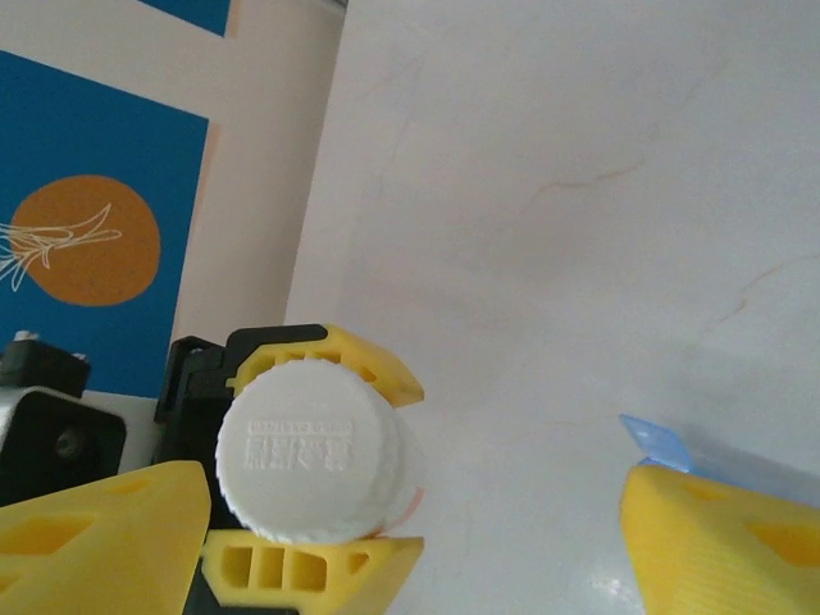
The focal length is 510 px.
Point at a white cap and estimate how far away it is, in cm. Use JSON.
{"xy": [309, 447], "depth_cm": 11.3}
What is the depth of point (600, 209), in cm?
32.8
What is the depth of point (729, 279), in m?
0.262
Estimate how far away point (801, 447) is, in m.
0.229
